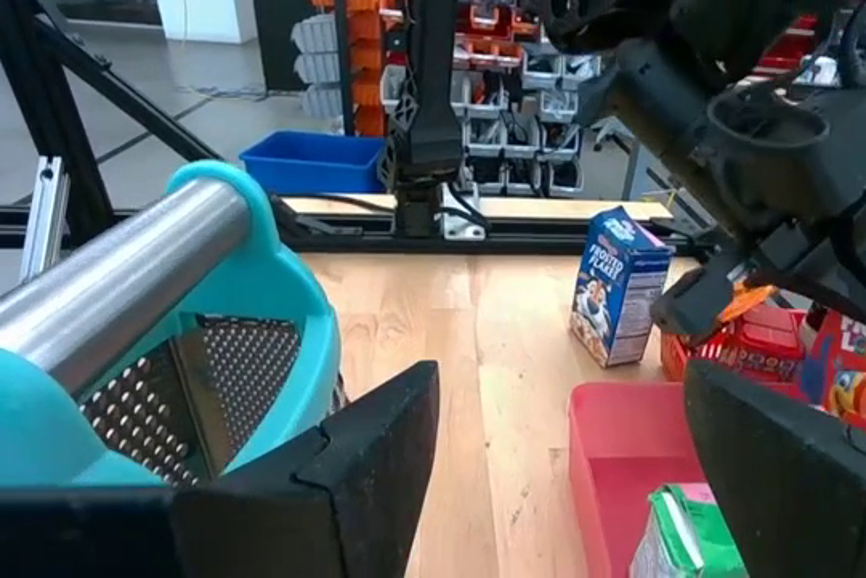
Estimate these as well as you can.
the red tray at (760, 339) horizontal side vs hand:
Right.
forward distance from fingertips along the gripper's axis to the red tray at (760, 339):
257 mm.
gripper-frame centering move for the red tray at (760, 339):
Right by 179 mm, then down by 115 mm.
